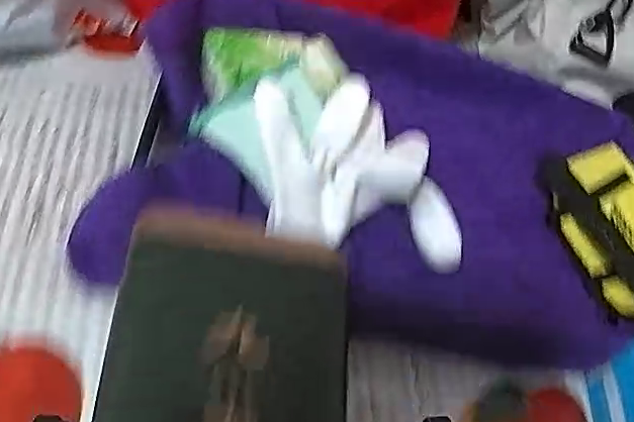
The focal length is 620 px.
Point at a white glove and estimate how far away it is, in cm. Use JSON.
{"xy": [345, 173], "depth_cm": 28.7}
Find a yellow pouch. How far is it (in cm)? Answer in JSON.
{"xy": [623, 223], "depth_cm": 32.7}
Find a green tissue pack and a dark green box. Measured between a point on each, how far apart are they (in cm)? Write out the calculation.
Green tissue pack: pixel (244, 67), depth ~ 32.1 cm
Dark green box: pixel (223, 405), depth ~ 18.3 cm
Gap across the image ~ 14.9 cm
Depth gap = 32.1 - 18.3 = 13.8 cm
Distance = sqrt(gap across the image**2 + depth gap**2) = sqrt(14.9**2 + 13.8**2) = 20.3 cm
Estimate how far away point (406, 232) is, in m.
0.31
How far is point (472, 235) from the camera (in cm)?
32.7
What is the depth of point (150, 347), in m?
0.19
